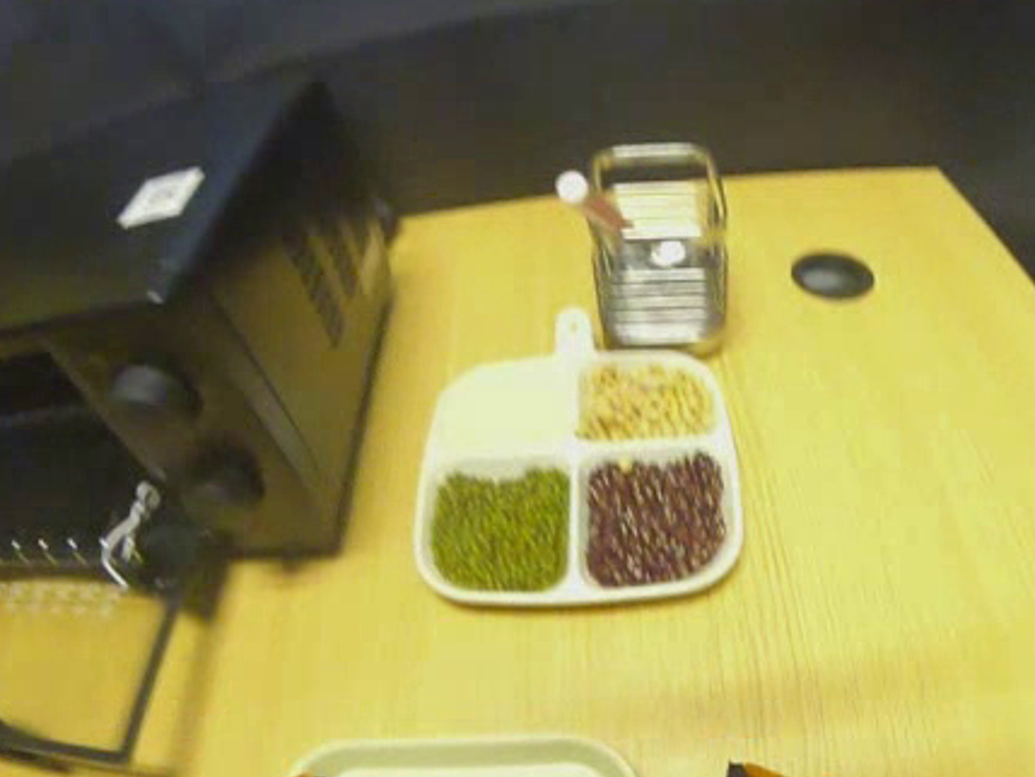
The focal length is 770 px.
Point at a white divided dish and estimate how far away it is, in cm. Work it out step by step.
Pixel: (507, 404)
Endpoints: (423, 457), (734, 457)
Apparent size = 734 - 423 = 311 px
Physical size ≈ 15.9 cm
Depth = focal length * physical size / apparent size = 770 * 15.9 / 311 = 39.4 cm
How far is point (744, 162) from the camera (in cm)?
51.6
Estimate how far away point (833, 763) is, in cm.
27.1
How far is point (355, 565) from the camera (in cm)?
38.7
